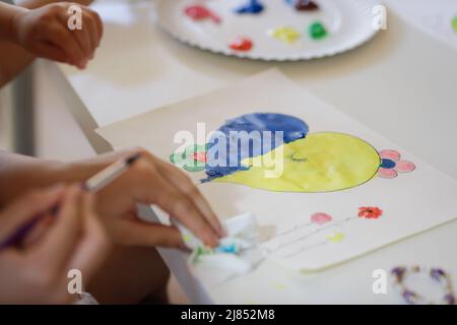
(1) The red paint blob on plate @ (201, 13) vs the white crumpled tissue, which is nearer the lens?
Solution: the white crumpled tissue
